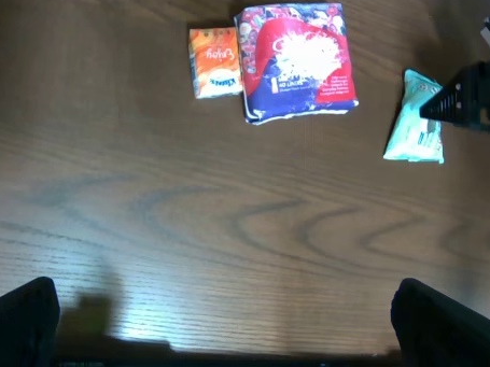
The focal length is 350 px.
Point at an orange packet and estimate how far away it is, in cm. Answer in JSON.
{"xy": [213, 43], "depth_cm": 38.9}
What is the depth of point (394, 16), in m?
0.489
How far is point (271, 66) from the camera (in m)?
0.381
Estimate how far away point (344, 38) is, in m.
0.404
